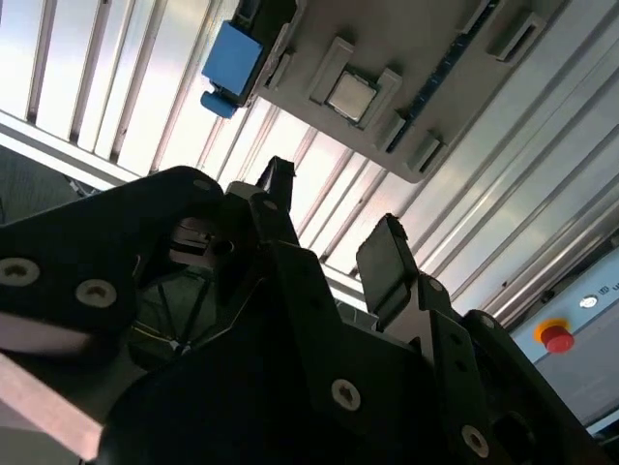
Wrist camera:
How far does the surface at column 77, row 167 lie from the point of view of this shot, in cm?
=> 38.4 cm
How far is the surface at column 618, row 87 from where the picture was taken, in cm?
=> 32.7 cm
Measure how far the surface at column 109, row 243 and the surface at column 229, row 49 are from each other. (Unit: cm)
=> 13.4 cm
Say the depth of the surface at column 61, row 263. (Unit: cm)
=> 6.6 cm
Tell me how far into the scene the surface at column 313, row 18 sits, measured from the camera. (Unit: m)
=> 0.301 m
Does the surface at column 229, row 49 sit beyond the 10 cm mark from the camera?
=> yes
